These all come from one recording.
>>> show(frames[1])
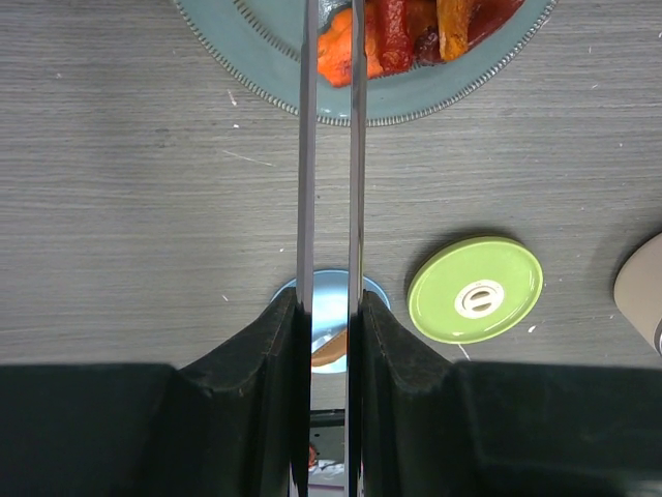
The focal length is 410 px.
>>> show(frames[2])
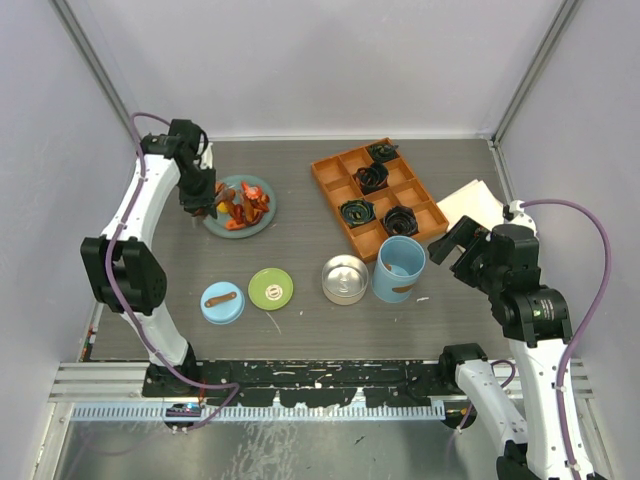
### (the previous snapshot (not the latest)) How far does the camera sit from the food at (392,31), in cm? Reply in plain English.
The range from the camera to the food at (392,31) is 20.1 centimeters.

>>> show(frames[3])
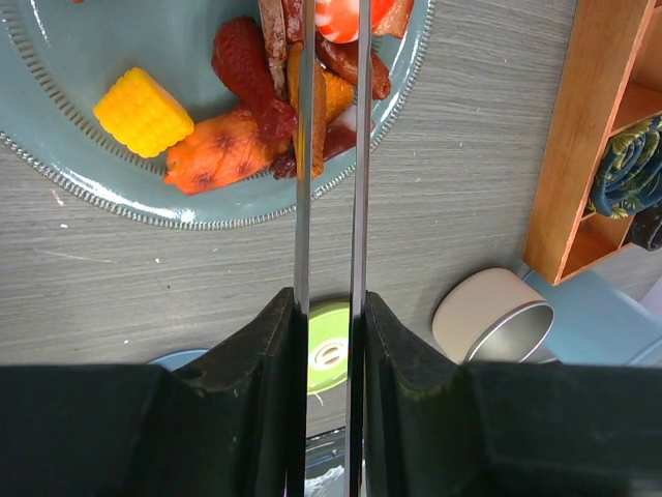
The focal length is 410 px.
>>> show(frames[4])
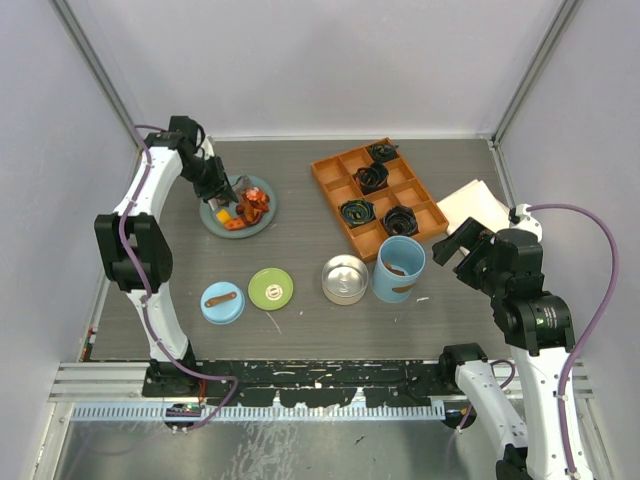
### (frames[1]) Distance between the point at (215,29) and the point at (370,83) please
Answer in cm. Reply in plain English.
The point at (215,29) and the point at (370,83) sit about 9.0 centimeters from each other.

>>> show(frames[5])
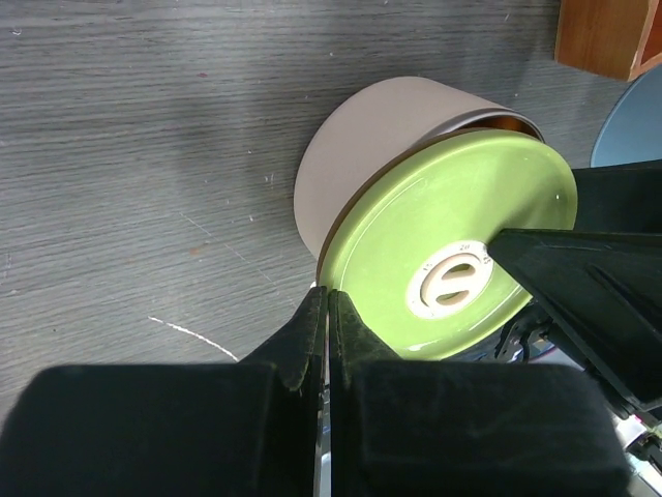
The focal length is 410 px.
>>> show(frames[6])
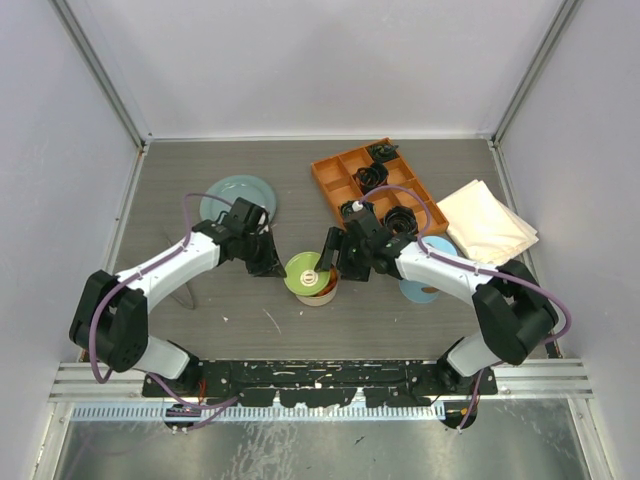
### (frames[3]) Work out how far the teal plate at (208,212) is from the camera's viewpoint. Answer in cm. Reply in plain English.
The image puts the teal plate at (208,212) at a depth of 23.1 centimeters.

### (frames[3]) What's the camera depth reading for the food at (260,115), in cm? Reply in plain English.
Along the camera's viewing axis, the food at (260,115) is 17.6 centimeters out.

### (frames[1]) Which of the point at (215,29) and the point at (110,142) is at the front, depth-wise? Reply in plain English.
Weighing the point at (215,29) against the point at (110,142) for camera distance, the nearer is the point at (215,29).

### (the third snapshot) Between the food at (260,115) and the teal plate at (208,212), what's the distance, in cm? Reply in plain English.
Straight-line distance, the food at (260,115) to the teal plate at (208,212): 7.7 centimeters.

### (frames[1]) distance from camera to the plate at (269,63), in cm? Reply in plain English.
The distance from the camera to the plate at (269,63) comes out to 22.5 centimeters.

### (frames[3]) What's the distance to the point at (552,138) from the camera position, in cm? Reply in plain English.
From the look of it, the point at (552,138) is 34.5 centimeters from the camera.

